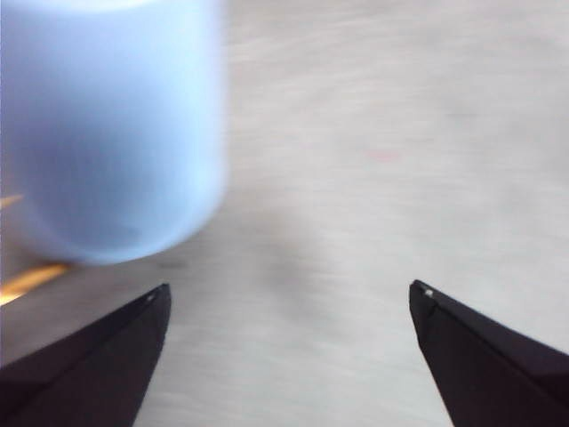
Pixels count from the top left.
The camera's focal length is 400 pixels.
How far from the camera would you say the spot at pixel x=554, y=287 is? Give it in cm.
Depth: 30.5 centimeters.
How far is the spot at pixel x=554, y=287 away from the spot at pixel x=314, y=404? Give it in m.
It's about 0.210 meters.
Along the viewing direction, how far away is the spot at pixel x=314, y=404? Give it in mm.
The depth is 218 millimeters.
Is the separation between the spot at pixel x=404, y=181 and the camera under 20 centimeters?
nope
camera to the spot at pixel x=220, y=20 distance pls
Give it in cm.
29.8 centimeters or so.
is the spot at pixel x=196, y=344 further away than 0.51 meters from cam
nope
